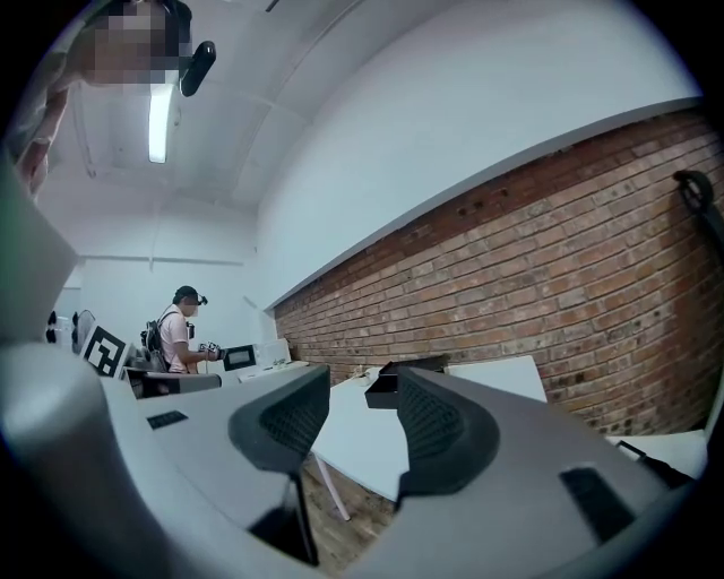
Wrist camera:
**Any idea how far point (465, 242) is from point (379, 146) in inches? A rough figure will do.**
Roughly 27in.

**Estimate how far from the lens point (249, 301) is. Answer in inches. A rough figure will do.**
Roughly 81in.

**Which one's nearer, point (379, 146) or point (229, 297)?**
Point (379, 146).

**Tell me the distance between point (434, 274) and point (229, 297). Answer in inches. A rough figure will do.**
Roughly 94in.

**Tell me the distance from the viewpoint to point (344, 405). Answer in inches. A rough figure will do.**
Roughly 22in.

